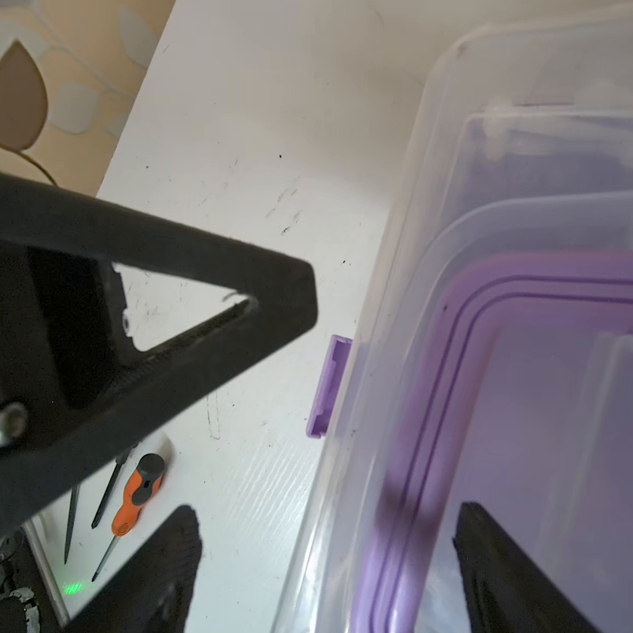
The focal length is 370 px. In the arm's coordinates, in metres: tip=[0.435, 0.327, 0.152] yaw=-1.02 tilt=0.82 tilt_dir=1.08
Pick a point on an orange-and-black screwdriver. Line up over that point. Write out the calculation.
Orange-and-black screwdriver: at (146, 479)
Where the gripper would land: (438, 456)
Error right in the picture ≈ -0.248 m
Error up in the picture ≈ -0.029 m
Picture right, in the arm's axes = (cos(yaw), sin(yaw)) = (cos(-1.02), sin(-1.02)) = (0.523, -0.852)
Picture up, in the arm's axes = (-sin(yaw), cos(yaw)) = (0.852, 0.523)
Move = error right * picture right + error up * picture up = -0.248 * (0.523, -0.852) + (-0.029) * (0.852, 0.523) = (-0.154, 0.196) m
Goal = tip + move = (0.435, 0.327) + (-0.154, 0.196) = (0.281, 0.523) m
Length of the move = sqrt((-0.154)^2 + 0.196^2) = 0.249 m
Already lined up (within 0.02 m)? 0.249 >= 0.02, so no
